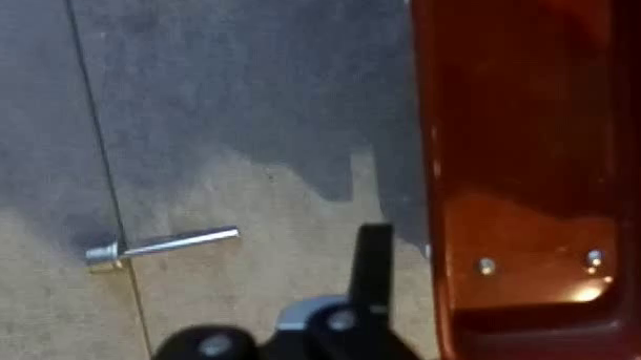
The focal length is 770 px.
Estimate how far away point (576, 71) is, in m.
0.158
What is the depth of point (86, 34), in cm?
18.9
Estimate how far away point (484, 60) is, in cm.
15.6
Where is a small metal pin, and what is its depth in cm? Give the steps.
Pixel: (106, 257)
Endpoints: (86, 263), (208, 230)
Apparent span = √((208 − 86)² + (263 − 230)²) = 126 px
True span ≈ 3.1 cm
Depth = focal length × true span ÷ apparent span = 770 × 3.1 ÷ 126 = 18.9 cm
